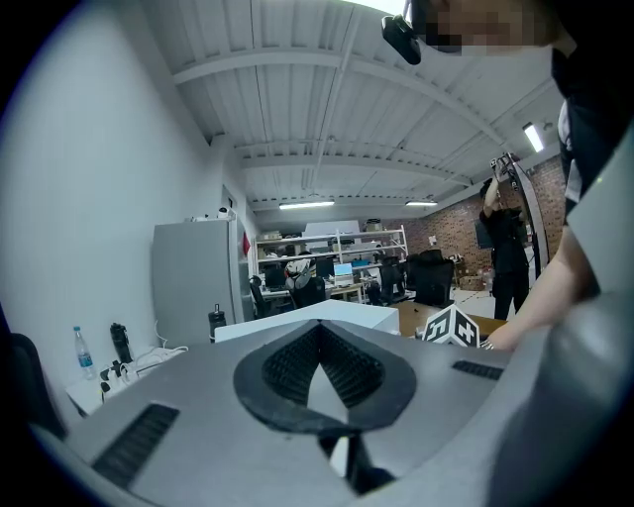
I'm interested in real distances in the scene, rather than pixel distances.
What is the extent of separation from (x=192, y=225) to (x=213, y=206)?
0.75 meters

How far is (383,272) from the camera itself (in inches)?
101.05

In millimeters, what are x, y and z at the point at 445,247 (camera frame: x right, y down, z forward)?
(4126, -66, 4000)

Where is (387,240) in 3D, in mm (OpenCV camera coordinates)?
(2143, -276, 4339)

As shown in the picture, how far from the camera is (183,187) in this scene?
1019 mm

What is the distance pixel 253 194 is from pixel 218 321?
3.29m

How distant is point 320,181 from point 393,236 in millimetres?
2662

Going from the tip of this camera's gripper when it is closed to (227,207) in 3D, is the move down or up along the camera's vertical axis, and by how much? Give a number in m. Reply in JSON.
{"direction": "up", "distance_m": 0.536}

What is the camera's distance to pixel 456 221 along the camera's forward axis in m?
3.59

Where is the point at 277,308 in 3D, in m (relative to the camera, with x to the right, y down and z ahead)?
(-0.619, 0.923, 2.193)

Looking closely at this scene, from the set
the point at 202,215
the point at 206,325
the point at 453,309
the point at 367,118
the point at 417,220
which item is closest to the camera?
the point at 453,309

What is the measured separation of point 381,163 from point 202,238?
2857 millimetres

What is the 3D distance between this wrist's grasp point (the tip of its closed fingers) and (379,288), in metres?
3.10

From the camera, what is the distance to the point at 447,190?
3.50m

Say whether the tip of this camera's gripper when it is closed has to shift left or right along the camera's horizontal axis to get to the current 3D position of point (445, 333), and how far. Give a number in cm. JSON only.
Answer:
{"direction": "right", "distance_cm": 15.1}

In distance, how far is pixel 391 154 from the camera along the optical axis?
7.386ft

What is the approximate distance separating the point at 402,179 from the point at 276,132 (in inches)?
114.54

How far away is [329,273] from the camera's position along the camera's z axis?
3120mm

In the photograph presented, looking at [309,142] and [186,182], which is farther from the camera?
[309,142]

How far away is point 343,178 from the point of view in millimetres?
3010

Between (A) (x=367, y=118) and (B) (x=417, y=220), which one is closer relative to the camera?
(A) (x=367, y=118)

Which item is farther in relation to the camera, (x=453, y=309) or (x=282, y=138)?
(x=282, y=138)

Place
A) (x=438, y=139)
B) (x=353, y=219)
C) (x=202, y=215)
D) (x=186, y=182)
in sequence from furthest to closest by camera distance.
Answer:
1. (x=353, y=219)
2. (x=438, y=139)
3. (x=202, y=215)
4. (x=186, y=182)

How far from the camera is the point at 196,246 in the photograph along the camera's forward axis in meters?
0.72

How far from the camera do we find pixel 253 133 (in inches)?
62.25

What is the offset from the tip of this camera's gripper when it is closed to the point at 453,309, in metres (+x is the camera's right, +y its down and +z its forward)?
(0.185, 0.033, 0.052)

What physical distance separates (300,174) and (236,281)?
2.55 metres
